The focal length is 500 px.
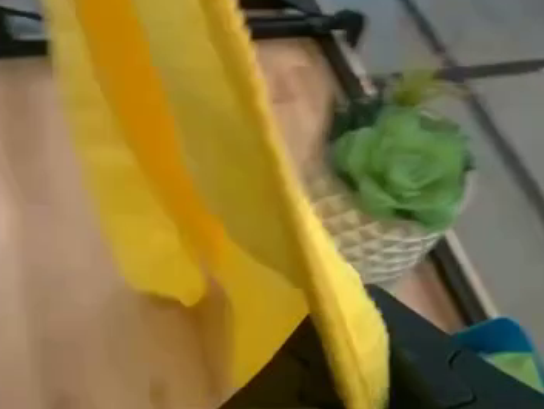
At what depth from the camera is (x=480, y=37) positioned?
2.15m

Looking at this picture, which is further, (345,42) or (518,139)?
(518,139)

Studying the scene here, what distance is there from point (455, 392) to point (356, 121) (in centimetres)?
31.3

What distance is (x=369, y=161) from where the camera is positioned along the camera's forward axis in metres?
0.35

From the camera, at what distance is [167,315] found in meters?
0.42

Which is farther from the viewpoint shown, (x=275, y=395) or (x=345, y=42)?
(x=345, y=42)

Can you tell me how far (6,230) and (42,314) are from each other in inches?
3.21

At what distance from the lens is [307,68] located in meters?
0.61

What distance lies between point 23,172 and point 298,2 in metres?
0.38

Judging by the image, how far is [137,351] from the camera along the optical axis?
1.310ft

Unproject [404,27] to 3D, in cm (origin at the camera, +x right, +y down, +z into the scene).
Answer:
(55.3, -73.6, 207.5)

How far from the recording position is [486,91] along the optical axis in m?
1.96

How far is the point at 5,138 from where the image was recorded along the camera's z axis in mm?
483

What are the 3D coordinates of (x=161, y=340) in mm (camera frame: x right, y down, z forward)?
(-87, 108, 407)

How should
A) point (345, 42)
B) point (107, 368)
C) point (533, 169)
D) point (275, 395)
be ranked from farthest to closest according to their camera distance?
1. point (533, 169)
2. point (345, 42)
3. point (107, 368)
4. point (275, 395)

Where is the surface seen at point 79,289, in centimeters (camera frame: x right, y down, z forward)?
(-15.4, 6.8, 41.8)

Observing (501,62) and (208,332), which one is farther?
(501,62)

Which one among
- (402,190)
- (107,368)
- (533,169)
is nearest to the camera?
(402,190)

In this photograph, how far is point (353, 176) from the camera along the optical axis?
0.35 m

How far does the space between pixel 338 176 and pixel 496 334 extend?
0.610 feet

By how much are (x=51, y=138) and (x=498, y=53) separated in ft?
6.86

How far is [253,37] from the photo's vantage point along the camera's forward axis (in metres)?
0.61

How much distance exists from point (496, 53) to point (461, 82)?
0.31m
